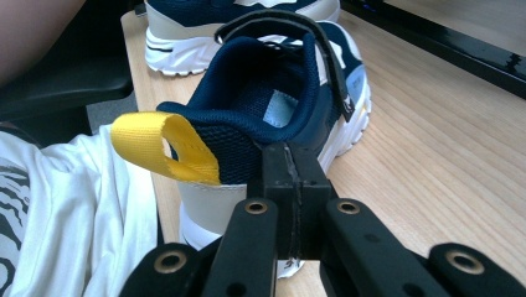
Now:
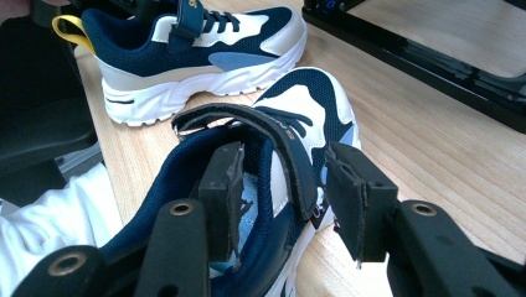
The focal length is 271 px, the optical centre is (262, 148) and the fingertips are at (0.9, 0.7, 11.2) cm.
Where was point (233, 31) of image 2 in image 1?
out of view
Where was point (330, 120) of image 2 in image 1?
[346, 53]
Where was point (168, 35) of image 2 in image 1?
out of view
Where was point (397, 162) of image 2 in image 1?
[412, 121]
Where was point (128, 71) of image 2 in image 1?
[173, 18]
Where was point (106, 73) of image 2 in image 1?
[152, 20]
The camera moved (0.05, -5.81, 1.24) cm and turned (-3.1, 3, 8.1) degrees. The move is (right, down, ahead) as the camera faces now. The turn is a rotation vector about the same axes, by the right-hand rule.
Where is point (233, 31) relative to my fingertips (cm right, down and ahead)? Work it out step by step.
Same point in image 1: out of view, so can't triangulate
Estimated depth ≈ 24.9 cm
Right of the camera = (x - centre x) * depth / focal length = (233 - 262) * 24.9 / 271 = -2.7 cm
Down from the camera = (y - centre y) * depth / focal length = (31 - 148) * 24.9 / 271 = -10.8 cm
Offset = (right, down, depth) - fingertips = (-2.7, -10.8, 24.9) - (0.9, 0.7, 11.2) = (-3.6, -11.5, 13.7) cm
Would closing now pinch that exact spot? no
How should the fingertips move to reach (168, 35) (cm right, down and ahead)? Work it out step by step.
Same point in image 1: out of view, so can't triangulate
Estimated depth ≈ 22.5 cm
Right of the camera ≈ -7.9 cm
Down from the camera ≈ -9.5 cm
Offset = (right, down, depth) - fingertips = (-7.9, -9.5, 22.5) - (0.9, 0.7, 11.2) = (-8.8, -10.2, 11.3) cm
Would closing now pinch that exact spot? no
